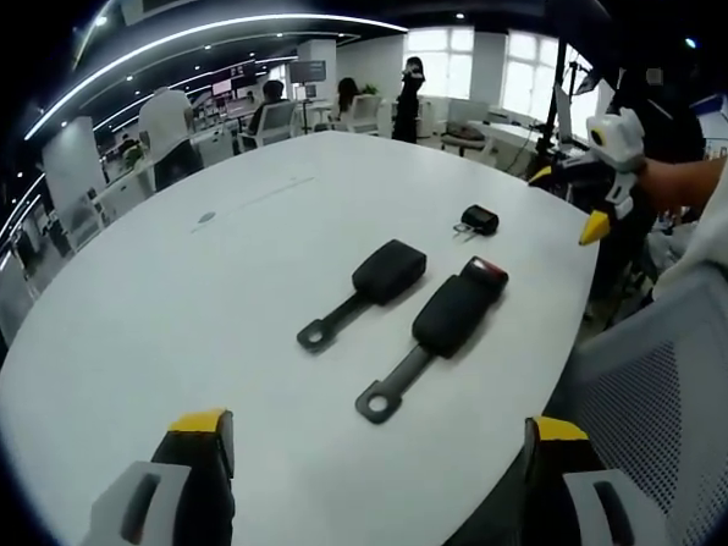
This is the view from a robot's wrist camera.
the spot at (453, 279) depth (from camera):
24.2 centimeters
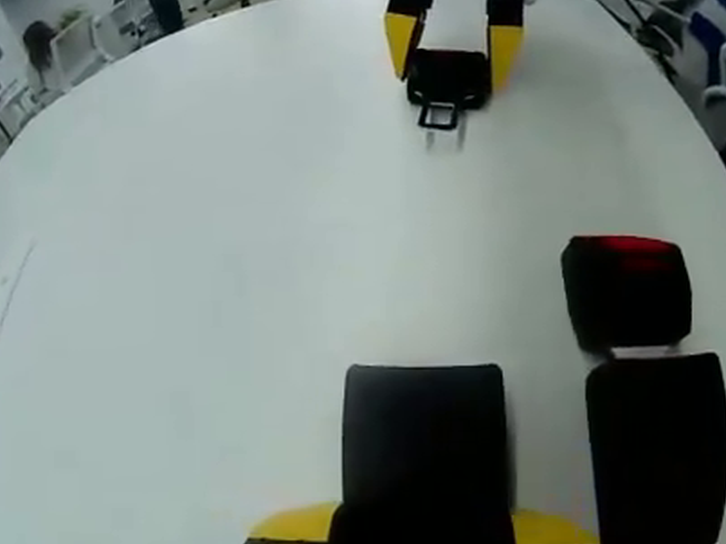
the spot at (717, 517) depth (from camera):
6.5 centimeters
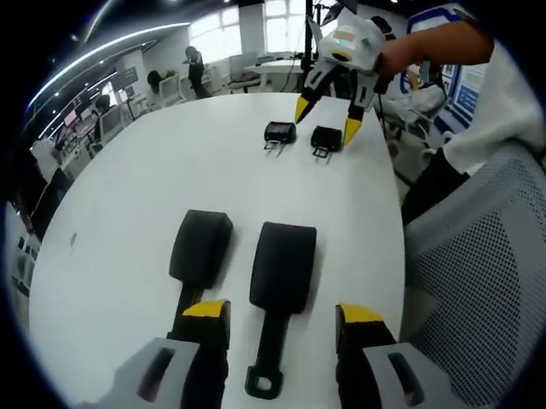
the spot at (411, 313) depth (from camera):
13.0 centimeters
